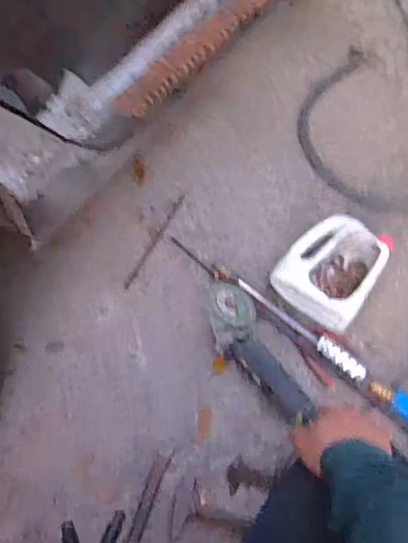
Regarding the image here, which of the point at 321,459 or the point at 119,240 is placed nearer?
the point at 321,459

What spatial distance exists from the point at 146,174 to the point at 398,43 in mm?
878

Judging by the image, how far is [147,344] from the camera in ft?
3.198

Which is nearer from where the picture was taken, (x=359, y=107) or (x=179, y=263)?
(x=179, y=263)

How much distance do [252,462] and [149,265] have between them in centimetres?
44.0

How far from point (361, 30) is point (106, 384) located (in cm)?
125.6

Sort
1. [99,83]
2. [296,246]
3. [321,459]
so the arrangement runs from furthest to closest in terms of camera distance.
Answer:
[296,246], [99,83], [321,459]

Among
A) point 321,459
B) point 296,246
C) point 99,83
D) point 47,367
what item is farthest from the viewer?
point 296,246

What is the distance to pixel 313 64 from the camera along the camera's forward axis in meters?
1.451

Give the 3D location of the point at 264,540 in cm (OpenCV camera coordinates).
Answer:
(7.1, 31.9, 59.0)

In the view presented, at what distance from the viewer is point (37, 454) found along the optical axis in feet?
2.803

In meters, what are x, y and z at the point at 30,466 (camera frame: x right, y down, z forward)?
(-0.290, 0.326, 0.844)

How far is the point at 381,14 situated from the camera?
1549 mm

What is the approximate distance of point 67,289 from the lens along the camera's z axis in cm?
100.9

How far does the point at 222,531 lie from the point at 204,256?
52.8 centimetres

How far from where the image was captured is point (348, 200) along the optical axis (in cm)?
117.7

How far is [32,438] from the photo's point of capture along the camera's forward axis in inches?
34.07

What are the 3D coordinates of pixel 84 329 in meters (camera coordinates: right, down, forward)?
(-0.230, 0.111, 0.979)

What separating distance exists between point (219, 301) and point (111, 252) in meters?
0.286

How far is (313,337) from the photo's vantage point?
0.969 metres

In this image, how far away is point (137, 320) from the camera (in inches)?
39.34

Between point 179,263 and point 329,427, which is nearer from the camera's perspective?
point 329,427

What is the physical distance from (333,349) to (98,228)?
54.9 centimetres
